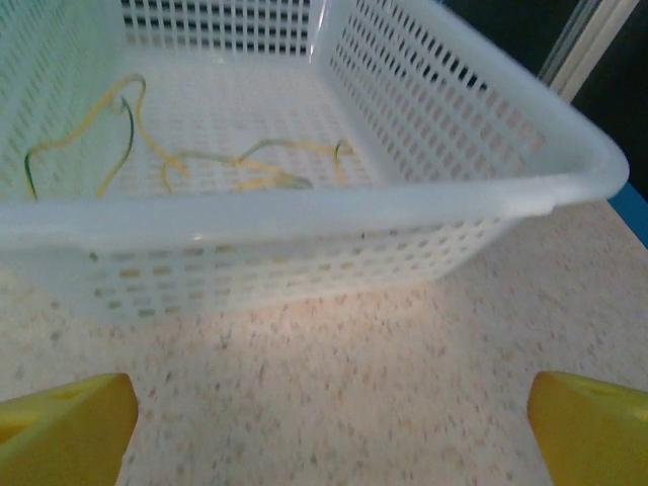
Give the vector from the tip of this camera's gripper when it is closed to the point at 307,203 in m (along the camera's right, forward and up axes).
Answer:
(-0.006, 0.012, 0.046)

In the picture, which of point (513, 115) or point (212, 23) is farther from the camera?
point (212, 23)

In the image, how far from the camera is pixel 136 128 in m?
0.279

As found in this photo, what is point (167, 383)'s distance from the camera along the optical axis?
0.562ft

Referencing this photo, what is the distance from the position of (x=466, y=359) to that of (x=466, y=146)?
0.120 metres

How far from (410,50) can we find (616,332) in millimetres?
232

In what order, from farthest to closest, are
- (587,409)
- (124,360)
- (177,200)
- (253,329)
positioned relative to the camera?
1. (253,329)
2. (124,360)
3. (177,200)
4. (587,409)

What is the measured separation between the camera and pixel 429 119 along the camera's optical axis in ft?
0.847

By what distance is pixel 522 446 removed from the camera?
0.182 m

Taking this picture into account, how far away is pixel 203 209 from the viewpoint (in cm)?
9.7

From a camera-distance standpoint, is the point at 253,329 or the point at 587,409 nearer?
the point at 587,409

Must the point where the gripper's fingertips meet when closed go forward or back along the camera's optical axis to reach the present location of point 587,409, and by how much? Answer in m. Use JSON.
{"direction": "back", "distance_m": 0.019}

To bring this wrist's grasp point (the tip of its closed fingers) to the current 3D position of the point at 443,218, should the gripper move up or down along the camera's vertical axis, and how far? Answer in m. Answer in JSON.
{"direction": "up", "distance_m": 0.043}

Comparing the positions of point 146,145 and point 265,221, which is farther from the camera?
point 146,145

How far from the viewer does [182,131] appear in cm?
28.8

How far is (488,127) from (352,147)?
11.5 centimetres

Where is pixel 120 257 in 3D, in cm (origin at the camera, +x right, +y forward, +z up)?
(-6.2, 12.0, -0.3)

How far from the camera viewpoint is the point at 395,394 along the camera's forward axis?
18.8 cm

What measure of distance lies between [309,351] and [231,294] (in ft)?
0.164

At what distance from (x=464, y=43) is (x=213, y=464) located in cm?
25.8

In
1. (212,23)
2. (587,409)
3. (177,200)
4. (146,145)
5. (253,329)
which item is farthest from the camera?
(212,23)

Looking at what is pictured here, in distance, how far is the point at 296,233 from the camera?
10.3cm

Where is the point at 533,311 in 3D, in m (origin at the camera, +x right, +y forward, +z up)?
(0.127, 0.240, -0.039)

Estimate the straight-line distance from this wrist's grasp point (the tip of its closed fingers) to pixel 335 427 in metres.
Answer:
0.090

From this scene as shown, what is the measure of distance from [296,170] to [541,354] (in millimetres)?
191

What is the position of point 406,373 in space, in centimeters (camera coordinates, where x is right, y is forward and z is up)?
(4.0, 19.6, -6.2)

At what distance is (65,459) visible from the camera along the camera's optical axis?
7.2 cm
